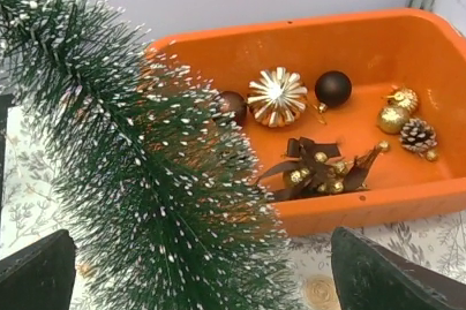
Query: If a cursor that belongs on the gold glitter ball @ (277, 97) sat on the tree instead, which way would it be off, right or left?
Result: Left
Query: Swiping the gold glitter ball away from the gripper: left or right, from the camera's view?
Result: Right
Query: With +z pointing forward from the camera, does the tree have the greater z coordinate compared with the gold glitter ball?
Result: No
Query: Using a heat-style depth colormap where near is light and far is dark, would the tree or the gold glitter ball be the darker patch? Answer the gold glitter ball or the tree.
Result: The gold glitter ball
